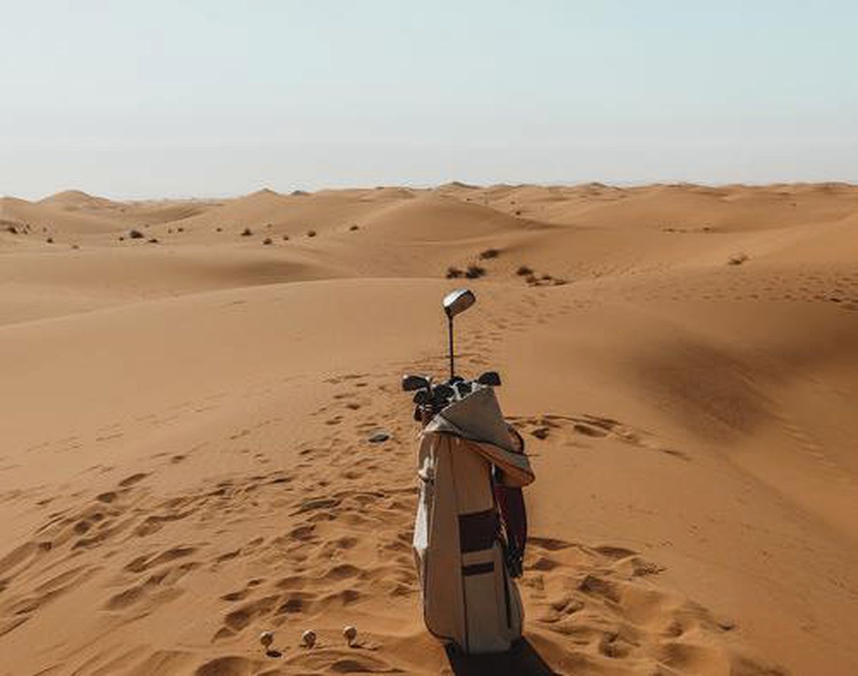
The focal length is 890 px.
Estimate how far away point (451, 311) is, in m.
3.752
